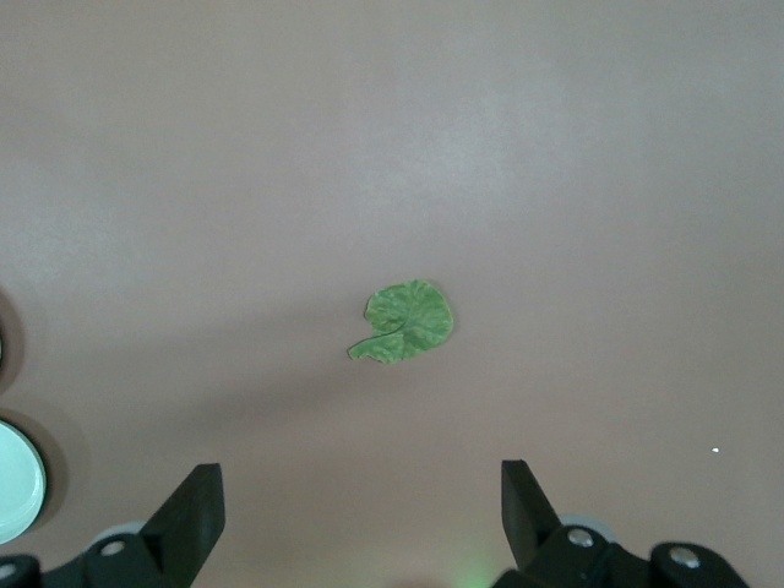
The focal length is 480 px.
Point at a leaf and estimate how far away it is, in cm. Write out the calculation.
Position in the image: (409, 315)
Opposite edges: (385, 288), (407, 357)
Span in the image = sqrt((407 - 385)^2 + (357 - 288)^2) = 72 px
Physical span: about 9.9 cm
Distance = focal length * physical span / span in the image = 480 * 9.9 / 72 = 66.0 cm
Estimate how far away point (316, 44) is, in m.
0.59
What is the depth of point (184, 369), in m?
0.66
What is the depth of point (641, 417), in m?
0.67
